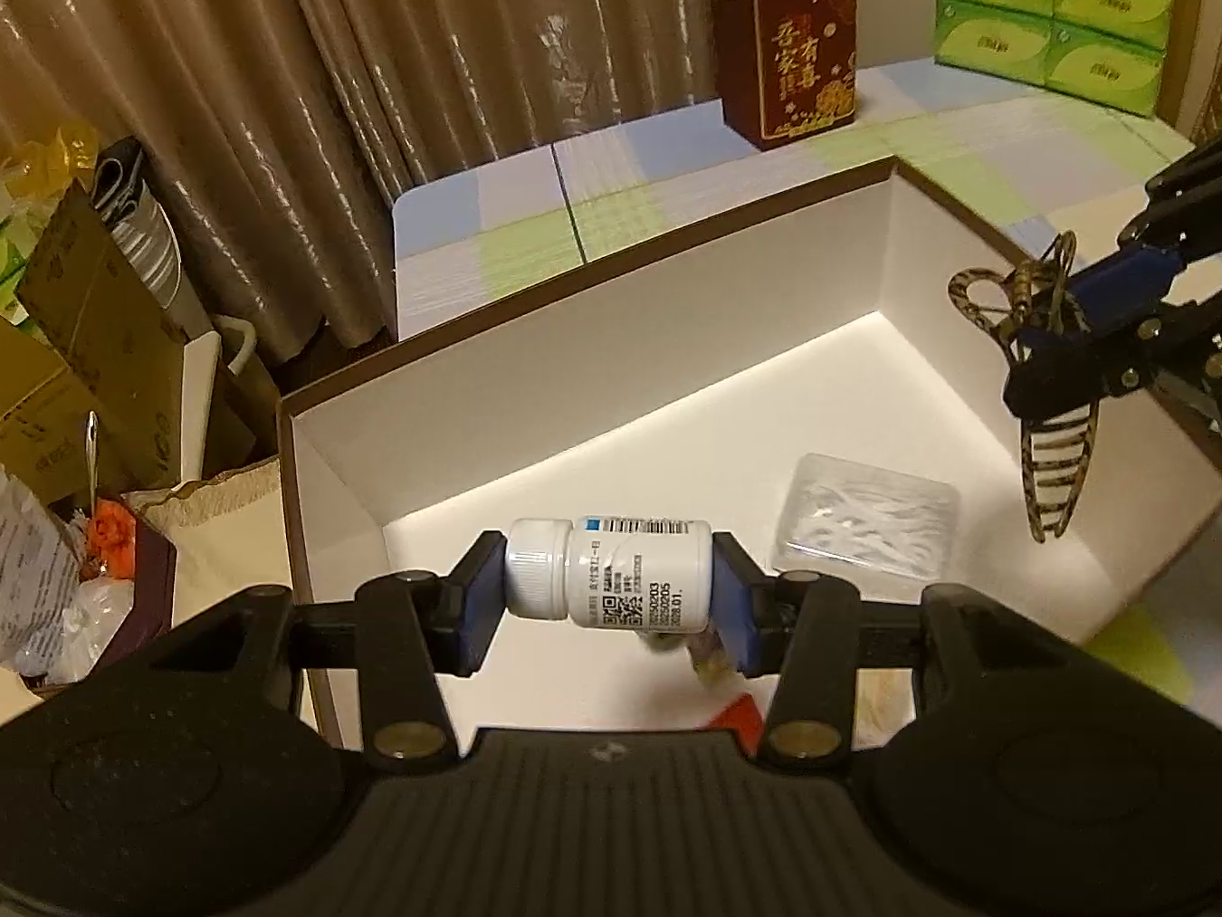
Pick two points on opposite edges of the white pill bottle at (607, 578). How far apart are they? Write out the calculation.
Actual size ≈ 2.4 cm
Endpoints: (605, 627), (611, 516)
Size in the image = √((611 − 605)² + (627 − 516)²) = 111 px
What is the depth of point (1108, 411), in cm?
24.2
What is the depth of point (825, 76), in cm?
51.5
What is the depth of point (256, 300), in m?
1.48
